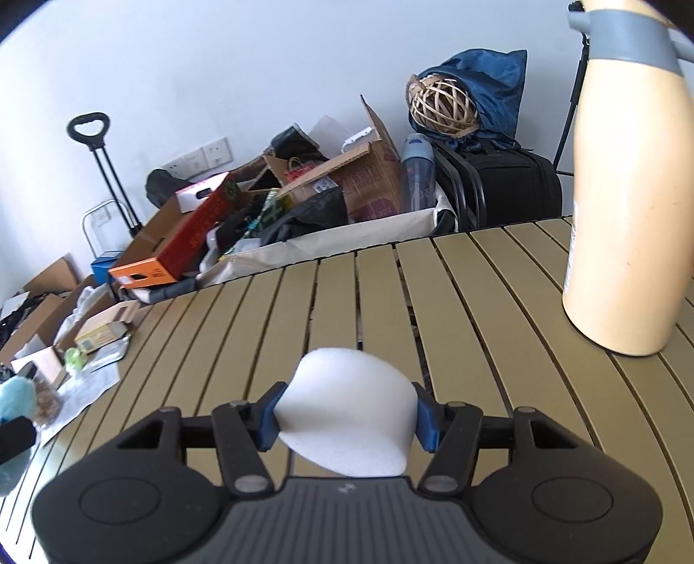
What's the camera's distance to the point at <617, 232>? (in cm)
17.7 cm

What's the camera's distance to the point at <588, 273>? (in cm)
22.5 cm

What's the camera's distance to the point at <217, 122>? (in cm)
84.2 cm

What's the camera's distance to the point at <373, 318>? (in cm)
36.2 cm

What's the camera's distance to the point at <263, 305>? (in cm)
44.8 cm

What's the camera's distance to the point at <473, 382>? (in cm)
25.6 cm

